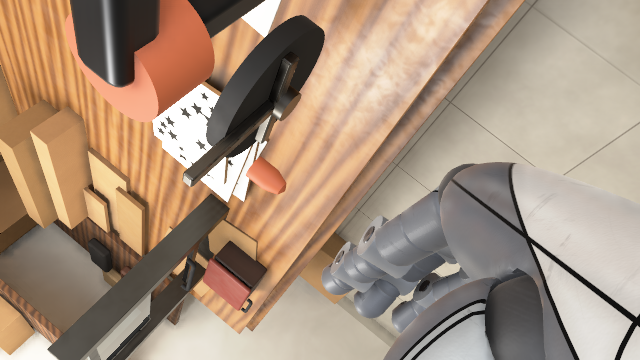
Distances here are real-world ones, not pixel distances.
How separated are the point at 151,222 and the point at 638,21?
1850 mm

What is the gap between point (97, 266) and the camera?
286.7 centimetres

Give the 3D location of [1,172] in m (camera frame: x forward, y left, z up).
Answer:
(2.701, 1.716, 0.040)

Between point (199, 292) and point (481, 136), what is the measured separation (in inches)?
57.30

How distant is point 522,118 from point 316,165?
84.3cm

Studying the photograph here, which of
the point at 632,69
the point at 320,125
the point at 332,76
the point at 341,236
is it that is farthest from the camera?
the point at 341,236

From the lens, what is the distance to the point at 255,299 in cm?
201.7

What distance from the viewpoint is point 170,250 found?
1483 mm

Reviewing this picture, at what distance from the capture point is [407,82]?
873 mm

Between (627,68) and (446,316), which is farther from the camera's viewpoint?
(627,68)

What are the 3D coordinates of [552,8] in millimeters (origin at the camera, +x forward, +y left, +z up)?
(1382, -641, 473)

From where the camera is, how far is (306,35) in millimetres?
688

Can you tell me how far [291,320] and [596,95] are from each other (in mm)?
2167

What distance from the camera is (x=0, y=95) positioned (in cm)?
205.7

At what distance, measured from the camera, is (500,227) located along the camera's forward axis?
0.097 m

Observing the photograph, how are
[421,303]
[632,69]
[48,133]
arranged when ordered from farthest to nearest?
[48,133] > [632,69] > [421,303]

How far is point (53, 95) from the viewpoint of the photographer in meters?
1.842

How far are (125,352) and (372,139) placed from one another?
4.543 ft

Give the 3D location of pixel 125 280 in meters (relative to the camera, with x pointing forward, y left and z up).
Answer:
(1.404, 0.545, -0.281)

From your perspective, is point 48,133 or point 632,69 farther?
point 48,133

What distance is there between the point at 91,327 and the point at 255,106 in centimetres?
93.8

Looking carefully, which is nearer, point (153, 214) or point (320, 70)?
point (320, 70)

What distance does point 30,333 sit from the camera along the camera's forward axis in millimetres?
2570
